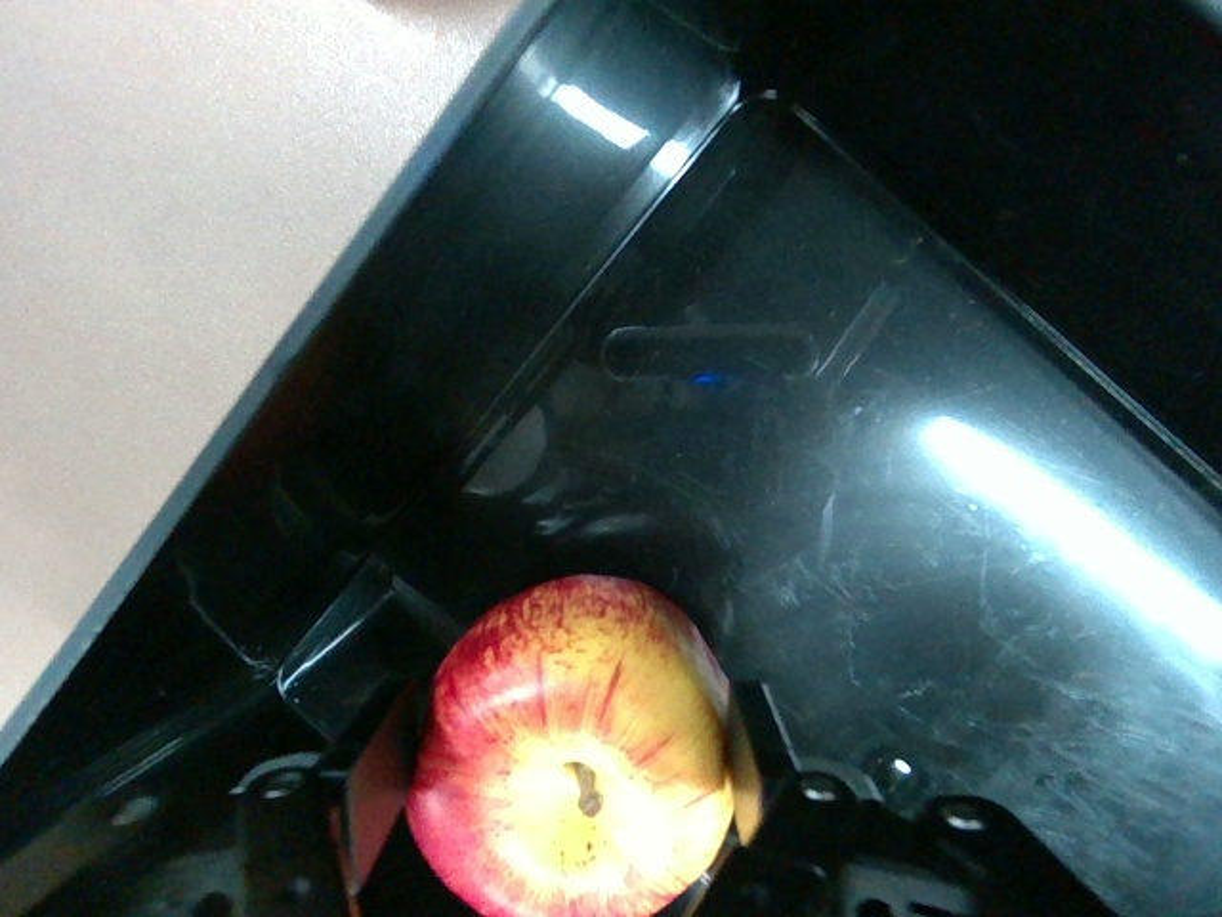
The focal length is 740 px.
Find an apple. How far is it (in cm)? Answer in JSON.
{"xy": [569, 793], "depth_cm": 14.3}
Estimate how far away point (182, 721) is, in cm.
18.5
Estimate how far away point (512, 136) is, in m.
0.10
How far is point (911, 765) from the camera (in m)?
0.20
